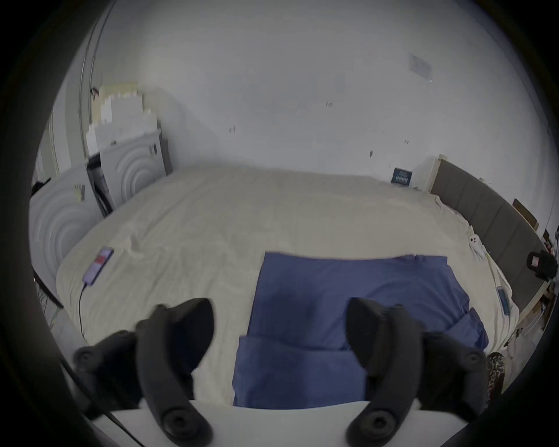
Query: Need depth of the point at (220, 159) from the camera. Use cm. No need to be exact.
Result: 114 cm.
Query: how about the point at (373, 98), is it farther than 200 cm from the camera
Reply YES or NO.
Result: NO.
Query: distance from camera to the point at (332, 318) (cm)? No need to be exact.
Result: 29 cm.
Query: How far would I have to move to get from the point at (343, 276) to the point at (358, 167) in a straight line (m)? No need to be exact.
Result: 0.94 m.
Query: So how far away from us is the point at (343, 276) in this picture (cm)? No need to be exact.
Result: 38 cm.
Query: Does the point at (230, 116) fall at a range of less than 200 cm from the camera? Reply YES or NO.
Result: YES.
